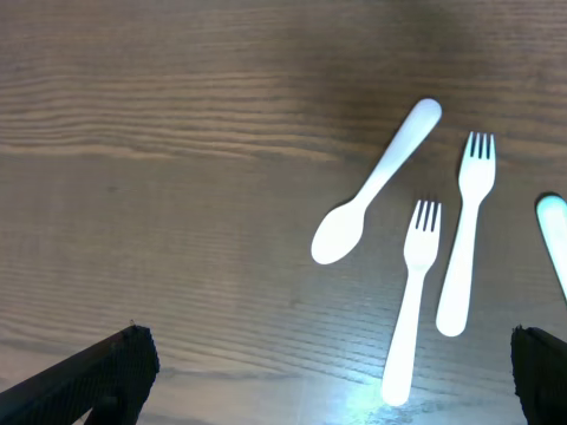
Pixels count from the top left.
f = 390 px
- If pixel rows were numbered from the bottom of the photo upward, which of the fork seen at (480, 155) or the spoon seen at (340, 229) would sit on a higher-numbered row?
- The fork.
- Filling the blank in 'the spoon seen at (340, 229) is to the ___ of the fork seen at (480, 155)', which word makes it true, right or left?
- Left.
- To crop this photo so the fork seen at (480, 155) is cut out but the spoon seen at (340, 229) stays in, which side should be trimmed: right or left?
- Right.
